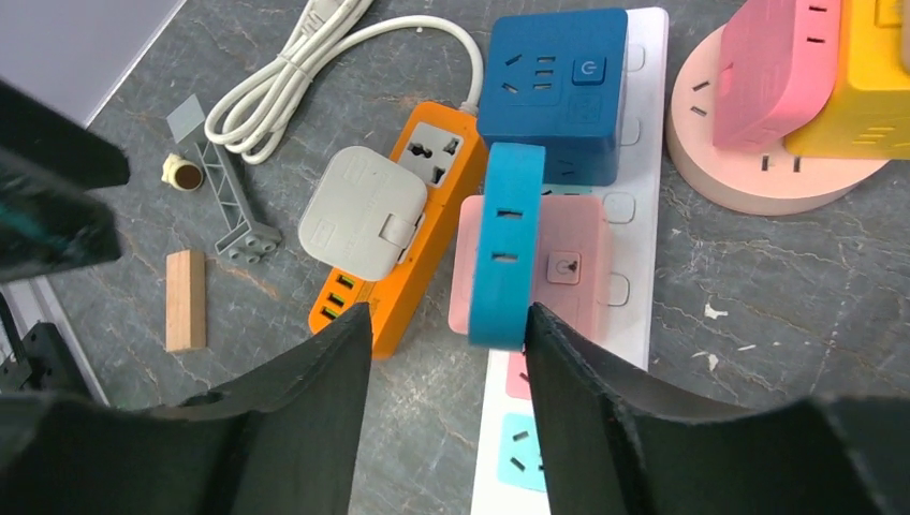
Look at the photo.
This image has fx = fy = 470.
### Edge to edge, how wide is the wooden block at pixel (185, 303)? (in mm)
29 millimetres

### Let me know the depth of the orange socket block at pixel (393, 295). (in mm)
268 millimetres

### Actual length of the wooden block at pixel (185, 303), please. (in mm)
75 millimetres

### Can you estimate how far the orange socket block at pixel (393, 295) is from the blue cube plug at pixel (551, 97)? (in mm)
138 millimetres

